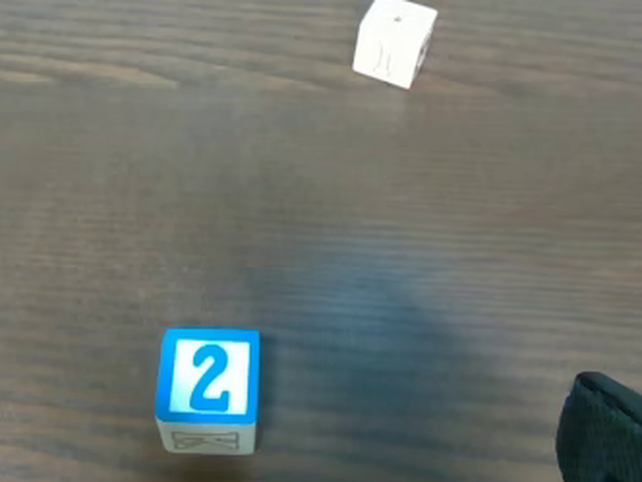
How far back from the lens is the block seen at <209, 355>, in centimetres? Answer: The distance between the lens and the block seen at <209, 355> is 19.0 cm.
Give me the width of the block seen at <209, 355>, please. I need it in centimetres. Answer: The block seen at <209, 355> measures 2.9 cm across.
